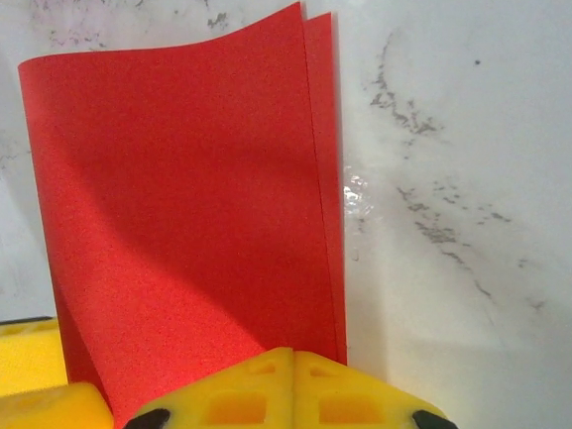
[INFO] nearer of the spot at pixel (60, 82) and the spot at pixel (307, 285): The spot at pixel (307, 285)
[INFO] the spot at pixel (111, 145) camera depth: 12 cm
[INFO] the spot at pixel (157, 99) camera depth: 11 cm
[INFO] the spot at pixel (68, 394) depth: 10 cm
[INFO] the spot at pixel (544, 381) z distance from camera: 6 cm
